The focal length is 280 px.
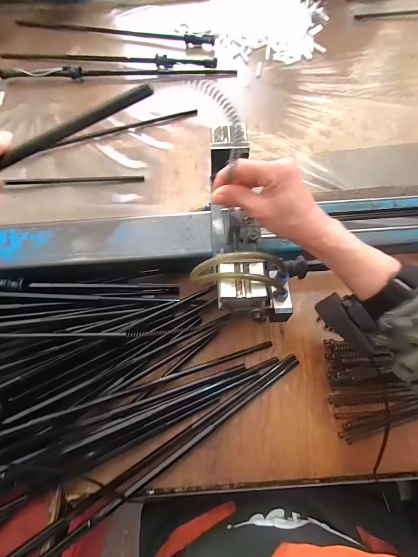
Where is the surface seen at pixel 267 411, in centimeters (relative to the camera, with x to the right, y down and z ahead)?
(8.3, 18.9, 39.2)

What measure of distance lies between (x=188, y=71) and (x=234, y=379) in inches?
28.40

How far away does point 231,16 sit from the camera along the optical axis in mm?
750

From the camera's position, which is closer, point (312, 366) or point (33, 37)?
point (312, 366)

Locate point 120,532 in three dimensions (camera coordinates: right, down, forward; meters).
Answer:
(-0.216, 0.622, 0.679)

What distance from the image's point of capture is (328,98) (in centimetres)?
64.2

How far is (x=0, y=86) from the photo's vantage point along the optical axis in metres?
0.686

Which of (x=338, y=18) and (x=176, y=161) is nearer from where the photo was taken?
(x=176, y=161)

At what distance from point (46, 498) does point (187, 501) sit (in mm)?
201

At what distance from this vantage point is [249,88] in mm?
673

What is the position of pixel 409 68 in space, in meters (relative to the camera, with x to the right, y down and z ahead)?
(0.502, -0.526, 0.693)

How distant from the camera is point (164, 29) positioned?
0.755 m

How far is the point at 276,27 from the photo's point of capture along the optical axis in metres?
0.727

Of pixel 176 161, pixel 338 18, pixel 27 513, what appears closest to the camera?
pixel 27 513

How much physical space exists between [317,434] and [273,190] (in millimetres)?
326

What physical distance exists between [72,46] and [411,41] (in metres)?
0.893

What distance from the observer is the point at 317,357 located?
1.379ft

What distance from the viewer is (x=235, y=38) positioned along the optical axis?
0.732 m

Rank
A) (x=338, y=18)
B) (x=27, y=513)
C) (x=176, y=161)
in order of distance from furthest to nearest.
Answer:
(x=338, y=18) > (x=176, y=161) > (x=27, y=513)

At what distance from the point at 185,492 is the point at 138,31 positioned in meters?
1.047

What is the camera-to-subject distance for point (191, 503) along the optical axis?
0.426 m

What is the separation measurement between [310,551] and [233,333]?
10.40 inches
